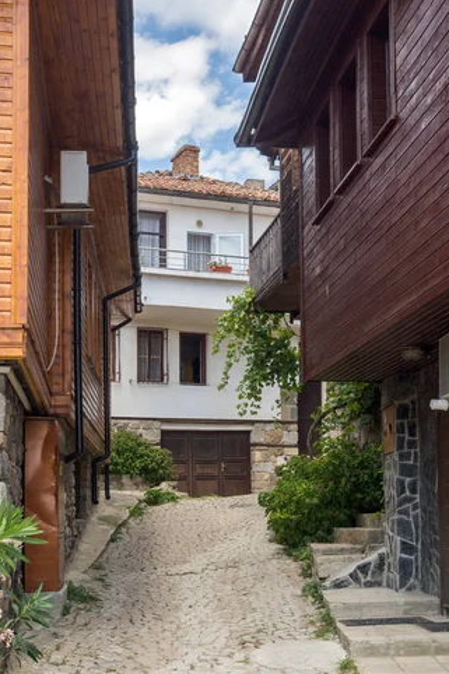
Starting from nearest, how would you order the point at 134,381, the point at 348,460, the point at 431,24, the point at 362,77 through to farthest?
the point at 431,24 < the point at 362,77 < the point at 348,460 < the point at 134,381

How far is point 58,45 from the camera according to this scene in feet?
28.6

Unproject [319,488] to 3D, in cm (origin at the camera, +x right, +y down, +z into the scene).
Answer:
(126, 200, 1315)

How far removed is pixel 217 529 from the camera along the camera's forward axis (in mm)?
16848

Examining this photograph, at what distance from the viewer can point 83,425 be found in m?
11.6

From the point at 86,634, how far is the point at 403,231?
4698 millimetres

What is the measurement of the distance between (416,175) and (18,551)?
3895mm

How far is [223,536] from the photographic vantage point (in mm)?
16005

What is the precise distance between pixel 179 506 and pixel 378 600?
10.4m

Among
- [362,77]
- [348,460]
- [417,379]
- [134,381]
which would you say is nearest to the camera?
[362,77]

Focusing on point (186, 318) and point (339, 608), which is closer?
point (339, 608)

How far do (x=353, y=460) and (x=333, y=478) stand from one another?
536mm

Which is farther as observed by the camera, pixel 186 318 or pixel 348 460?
pixel 186 318

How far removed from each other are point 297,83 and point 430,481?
4434 mm

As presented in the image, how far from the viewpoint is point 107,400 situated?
1685 cm

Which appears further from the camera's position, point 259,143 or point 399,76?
point 259,143

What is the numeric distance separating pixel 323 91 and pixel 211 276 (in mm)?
15003

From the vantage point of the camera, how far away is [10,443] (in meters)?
8.11

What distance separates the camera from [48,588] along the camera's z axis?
9.55 metres

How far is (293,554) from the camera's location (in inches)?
511

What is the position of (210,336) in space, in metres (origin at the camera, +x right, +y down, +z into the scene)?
(-0.37, -0.02, 26.61)

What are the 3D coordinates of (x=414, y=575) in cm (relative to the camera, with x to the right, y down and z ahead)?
(201, 251, 1052)

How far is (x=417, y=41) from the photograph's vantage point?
24.5 feet
